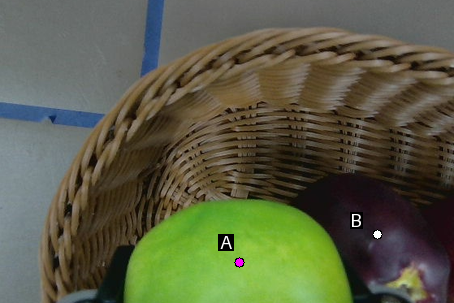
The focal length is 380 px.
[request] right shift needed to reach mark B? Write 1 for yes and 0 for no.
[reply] 1
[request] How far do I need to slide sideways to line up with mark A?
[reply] right by 0.3 centimetres
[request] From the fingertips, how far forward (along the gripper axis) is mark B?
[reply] approximately 1.3 centimetres
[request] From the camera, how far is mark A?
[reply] approximately 12.5 centimetres
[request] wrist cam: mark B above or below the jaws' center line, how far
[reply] up by 0.6 centimetres
